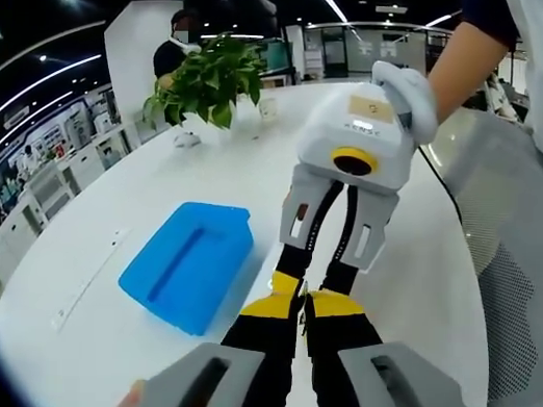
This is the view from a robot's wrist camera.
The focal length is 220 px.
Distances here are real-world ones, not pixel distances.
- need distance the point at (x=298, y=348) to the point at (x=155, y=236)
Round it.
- 22 centimeters
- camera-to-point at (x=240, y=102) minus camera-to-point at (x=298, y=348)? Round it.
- 110 centimeters
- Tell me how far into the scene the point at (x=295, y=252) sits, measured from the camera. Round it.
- 16 centimeters
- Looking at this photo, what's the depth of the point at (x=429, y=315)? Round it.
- 16 centimeters
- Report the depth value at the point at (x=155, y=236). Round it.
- 27 centimeters
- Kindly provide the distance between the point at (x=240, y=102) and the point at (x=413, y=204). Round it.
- 125 centimeters
